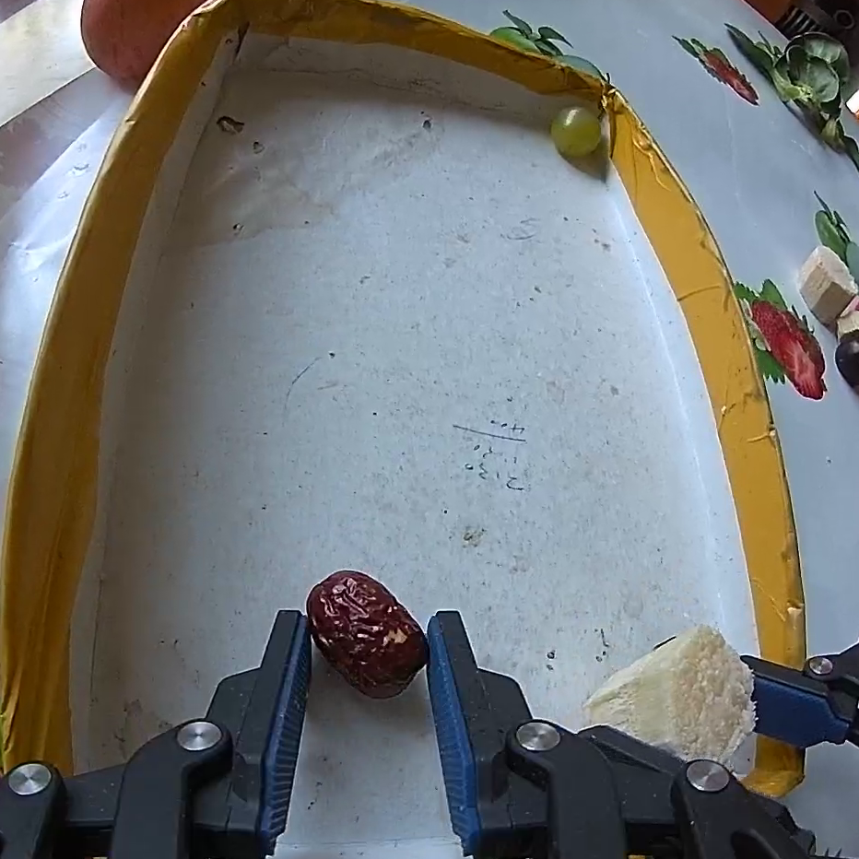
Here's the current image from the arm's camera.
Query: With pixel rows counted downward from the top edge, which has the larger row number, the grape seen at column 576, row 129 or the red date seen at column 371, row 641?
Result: the red date
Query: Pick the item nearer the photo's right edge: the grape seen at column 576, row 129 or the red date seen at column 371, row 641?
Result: the grape
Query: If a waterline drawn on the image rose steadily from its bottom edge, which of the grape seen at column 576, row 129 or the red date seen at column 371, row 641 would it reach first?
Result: the red date
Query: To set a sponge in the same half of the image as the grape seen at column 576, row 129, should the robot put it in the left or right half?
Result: right
